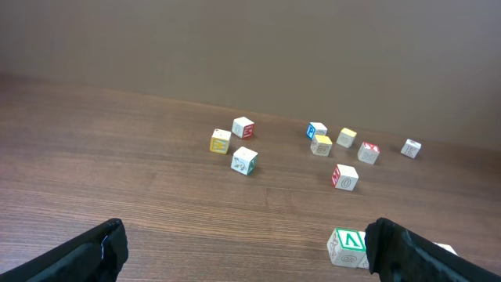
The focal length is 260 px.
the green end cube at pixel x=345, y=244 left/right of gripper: right
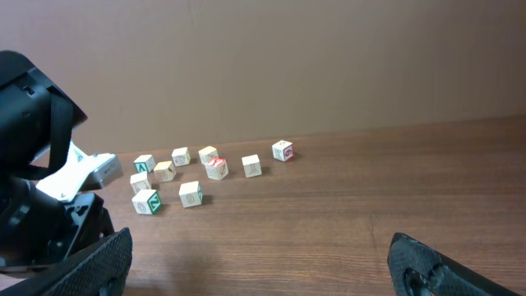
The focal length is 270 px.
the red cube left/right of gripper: left
